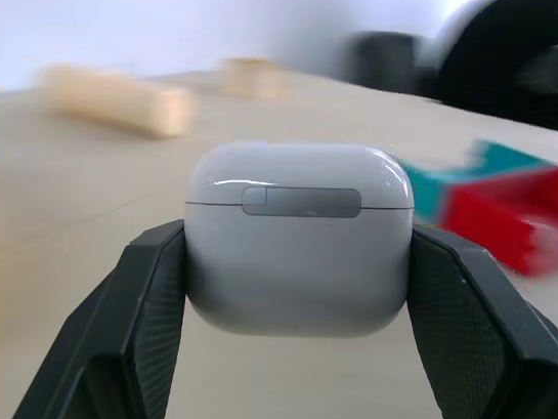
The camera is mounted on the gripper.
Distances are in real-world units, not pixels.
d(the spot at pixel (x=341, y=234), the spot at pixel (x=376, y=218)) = 0.008 metres.
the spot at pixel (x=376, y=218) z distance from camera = 0.085 metres.
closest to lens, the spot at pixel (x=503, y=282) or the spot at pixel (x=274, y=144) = The spot at pixel (x=503, y=282).
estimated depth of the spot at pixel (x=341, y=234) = 0.087 metres.
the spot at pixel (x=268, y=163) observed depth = 0.087 metres.
